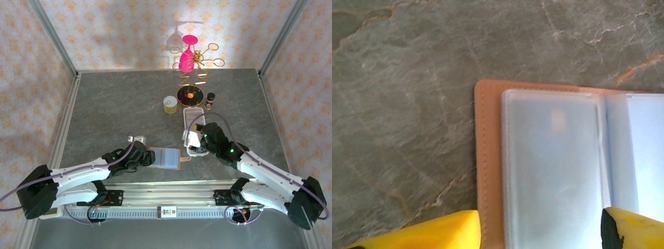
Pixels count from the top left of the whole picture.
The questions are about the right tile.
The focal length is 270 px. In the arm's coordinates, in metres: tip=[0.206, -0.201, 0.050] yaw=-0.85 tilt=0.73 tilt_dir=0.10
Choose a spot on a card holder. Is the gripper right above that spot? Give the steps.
Card holder: pixel (592, 177)
Where the gripper would land: (508, 207)
Gap right in the image ~ 0.046 m
Gap up in the image ~ 0.011 m
Image right, in the arm's axes = (cos(yaw), sin(yaw)) = (cos(-0.85), sin(-0.85)) = (0.660, -0.751)
Image up, in the arm's axes = (-sin(yaw), cos(yaw)) = (0.751, 0.660)
Move = gap right * image right + gap up * image up = 0.046 * (0.660, -0.751) + 0.011 * (0.751, 0.660) = (0.039, -0.027) m
New position = tip + move = (0.206, -0.201) + (0.039, -0.027) = (0.245, -0.228) m
Length of the move = sqrt(0.039**2 + (-0.027)**2) = 0.047 m
Lined up (within 0.02 m)? 0.047 >= 0.02, so no
